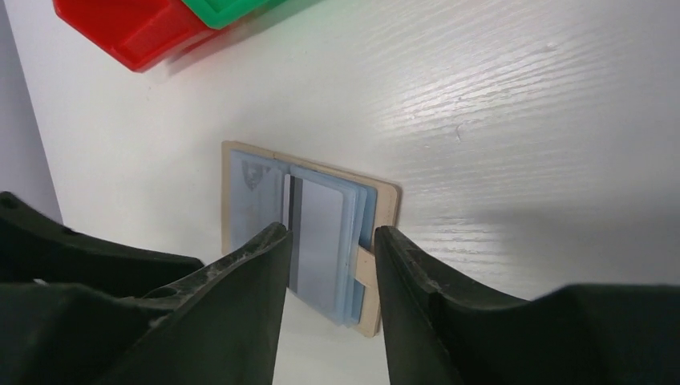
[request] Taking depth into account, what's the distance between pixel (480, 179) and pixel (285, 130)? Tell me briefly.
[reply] Pixel (480, 179) and pixel (285, 130) sit about 13.7 centimetres from each other.
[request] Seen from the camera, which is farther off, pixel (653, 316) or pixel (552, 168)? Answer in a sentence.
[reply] In terms of distance to the camera, between pixel (653, 316) and pixel (552, 168) the larger belongs to pixel (552, 168).
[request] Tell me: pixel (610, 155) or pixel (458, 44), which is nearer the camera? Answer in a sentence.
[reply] Of pixel (610, 155) and pixel (458, 44), the camera is closer to pixel (610, 155).
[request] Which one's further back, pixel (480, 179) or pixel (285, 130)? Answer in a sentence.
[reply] In terms of distance to the camera, between pixel (480, 179) and pixel (285, 130) the larger belongs to pixel (285, 130).
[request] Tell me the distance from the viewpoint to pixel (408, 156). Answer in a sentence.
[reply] From where the picture was taken, pixel (408, 156) is about 19.4 centimetres away.
